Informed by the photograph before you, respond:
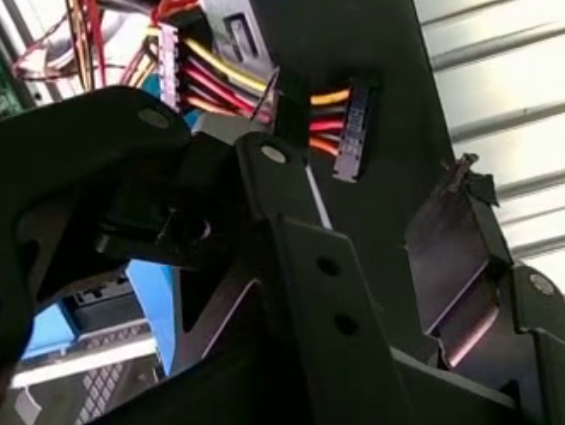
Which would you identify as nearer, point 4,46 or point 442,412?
point 442,412

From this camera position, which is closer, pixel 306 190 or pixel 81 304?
pixel 306 190

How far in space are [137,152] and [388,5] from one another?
0.08 m

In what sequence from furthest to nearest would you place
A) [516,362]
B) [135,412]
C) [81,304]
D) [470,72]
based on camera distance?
[470,72] → [81,304] → [516,362] → [135,412]

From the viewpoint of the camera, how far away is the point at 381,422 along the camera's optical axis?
0.230 ft

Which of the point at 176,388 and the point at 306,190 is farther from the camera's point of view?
the point at 306,190

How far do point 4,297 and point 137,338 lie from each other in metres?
0.16

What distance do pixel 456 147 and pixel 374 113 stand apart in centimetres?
20.9

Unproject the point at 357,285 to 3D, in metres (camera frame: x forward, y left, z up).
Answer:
(0.087, -0.010, -0.010)

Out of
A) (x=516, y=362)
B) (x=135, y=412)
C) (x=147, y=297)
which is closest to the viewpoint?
(x=135, y=412)

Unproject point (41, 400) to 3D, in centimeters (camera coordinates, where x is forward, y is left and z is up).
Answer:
(26.3, 9.1, -7.1)

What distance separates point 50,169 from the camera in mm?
89

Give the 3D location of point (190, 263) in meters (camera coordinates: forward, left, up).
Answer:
(0.114, 0.015, -0.009)

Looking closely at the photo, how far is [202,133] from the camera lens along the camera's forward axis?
0.12 metres

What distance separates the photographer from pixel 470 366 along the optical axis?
11.4 centimetres

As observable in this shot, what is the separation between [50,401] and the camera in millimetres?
266

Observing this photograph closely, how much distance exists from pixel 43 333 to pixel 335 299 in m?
0.17

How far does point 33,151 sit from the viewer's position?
90 millimetres

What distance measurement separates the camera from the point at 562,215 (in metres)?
0.37

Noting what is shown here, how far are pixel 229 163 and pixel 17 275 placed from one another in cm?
4.8

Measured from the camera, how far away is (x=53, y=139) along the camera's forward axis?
0.306 ft

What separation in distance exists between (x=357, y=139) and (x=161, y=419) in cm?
9.9

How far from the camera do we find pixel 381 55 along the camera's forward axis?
161mm
